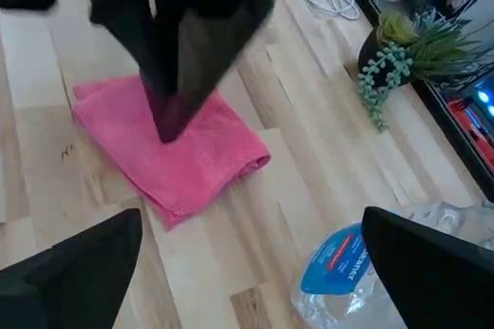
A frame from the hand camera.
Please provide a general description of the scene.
A folded pink cloth lies on a light wooden surface beneath dark gripper parts. A clear plastic item with a blue label rests at the lower right, and succulent plants in a dark pot stand near the upper right. Part of a black-edged object with a blue glow is visible at the right edge.
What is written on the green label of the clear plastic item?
The label is blue, not green.
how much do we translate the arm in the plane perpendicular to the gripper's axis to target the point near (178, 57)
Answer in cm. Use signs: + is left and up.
[4, 6]
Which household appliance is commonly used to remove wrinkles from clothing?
An iron.
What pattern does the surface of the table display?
The table displays a wood grain pattern made up of joined strips in lighter and darker tones.
